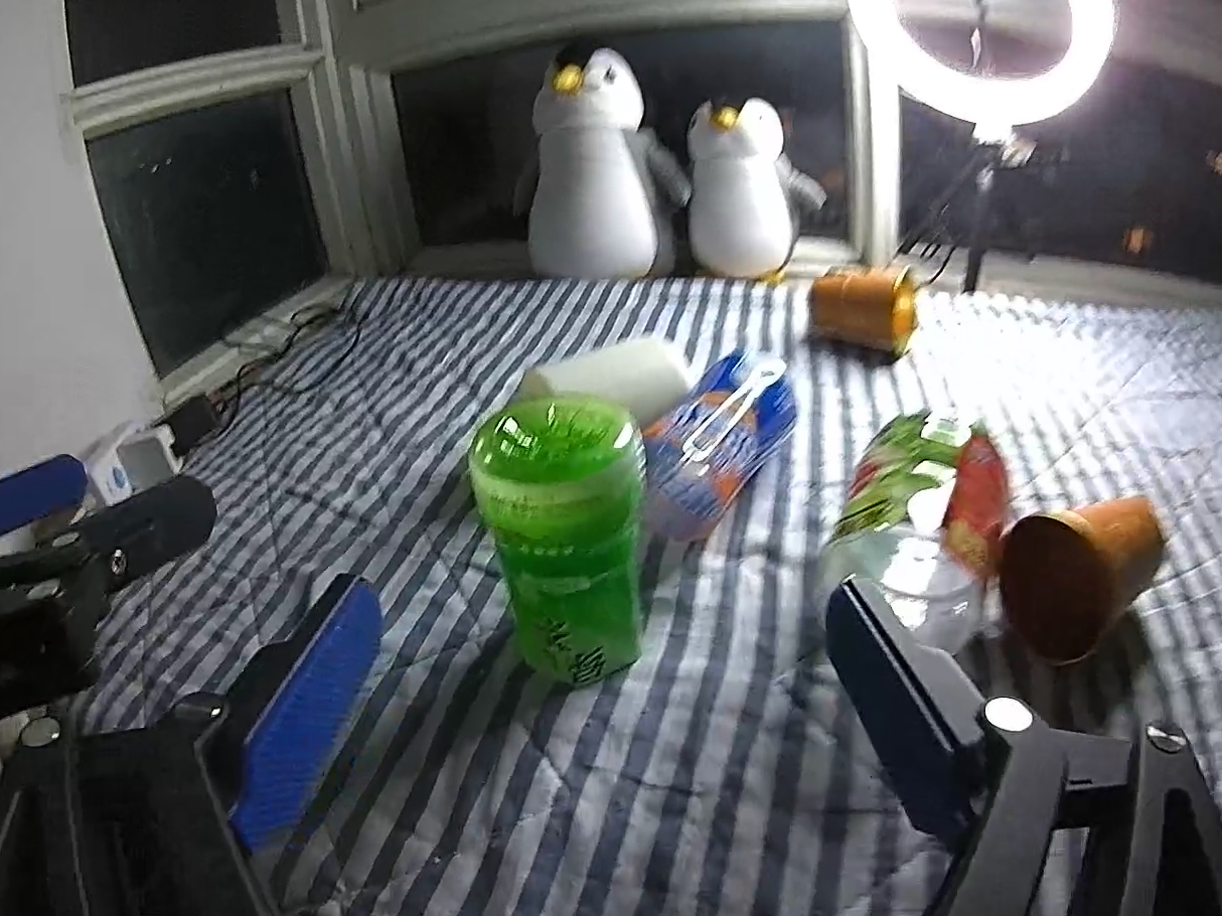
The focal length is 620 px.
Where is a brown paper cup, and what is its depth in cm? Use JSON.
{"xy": [1081, 580], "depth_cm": 20.9}
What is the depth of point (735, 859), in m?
0.179
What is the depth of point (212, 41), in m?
0.580
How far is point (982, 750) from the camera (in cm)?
6.4
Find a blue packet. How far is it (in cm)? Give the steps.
Location: (719, 449)
Edges: (672, 412), (754, 476)
Size in pixels = √((754 − 672)² + (476 − 412)²) = 104 px
Actual size ≈ 5.8 cm
Distance from the camera = focal length × actual size / size in pixels = 620 × 5.8 / 104 = 34.6 cm
